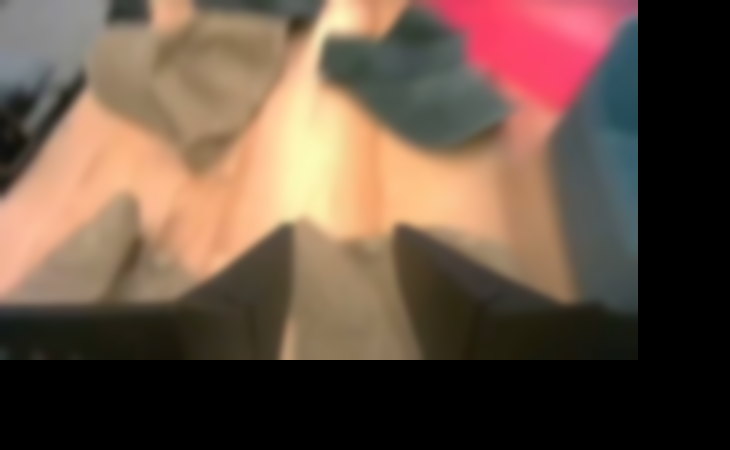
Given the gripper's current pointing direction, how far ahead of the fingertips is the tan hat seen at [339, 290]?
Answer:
0.095 m
